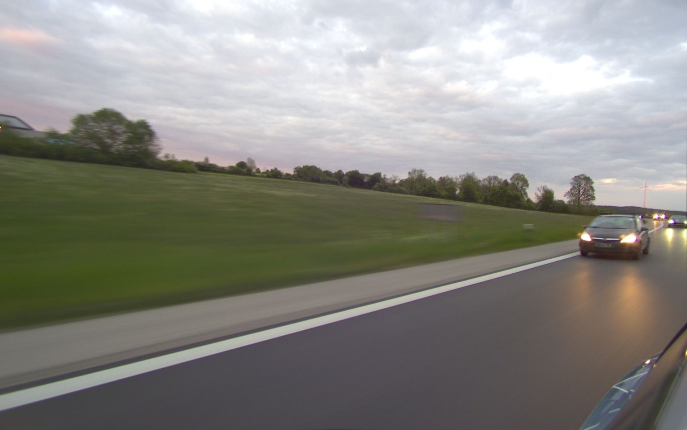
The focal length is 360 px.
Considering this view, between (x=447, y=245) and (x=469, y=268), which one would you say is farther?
(x=447, y=245)

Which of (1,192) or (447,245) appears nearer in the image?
(447,245)

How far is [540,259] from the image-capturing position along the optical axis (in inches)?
454

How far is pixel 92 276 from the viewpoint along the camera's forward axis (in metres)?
6.51

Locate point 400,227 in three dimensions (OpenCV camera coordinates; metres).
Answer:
(4.28, 1.09, 24.57)

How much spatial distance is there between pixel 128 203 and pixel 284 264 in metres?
20.3

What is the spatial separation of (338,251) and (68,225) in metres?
13.0

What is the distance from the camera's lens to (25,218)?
1561 cm

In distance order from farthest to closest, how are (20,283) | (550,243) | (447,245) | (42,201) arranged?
(42,201) → (550,243) → (447,245) → (20,283)

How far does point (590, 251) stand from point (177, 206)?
24626 mm

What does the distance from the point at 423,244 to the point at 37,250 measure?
12.6 metres

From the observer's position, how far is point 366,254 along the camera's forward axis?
10.9 m

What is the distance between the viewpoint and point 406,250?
11083mm

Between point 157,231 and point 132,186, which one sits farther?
point 132,186

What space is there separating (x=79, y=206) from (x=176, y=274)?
17144mm

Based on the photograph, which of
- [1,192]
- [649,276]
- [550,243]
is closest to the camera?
[649,276]

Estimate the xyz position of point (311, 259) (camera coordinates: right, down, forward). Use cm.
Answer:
(-76, 130, 985)

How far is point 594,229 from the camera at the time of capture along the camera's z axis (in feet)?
41.3

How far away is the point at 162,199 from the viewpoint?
28.4 m

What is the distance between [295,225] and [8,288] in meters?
16.7

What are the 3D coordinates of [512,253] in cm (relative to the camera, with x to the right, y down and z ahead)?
(630, 149, 1287)

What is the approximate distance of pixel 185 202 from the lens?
96.1 feet

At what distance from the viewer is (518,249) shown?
1448cm
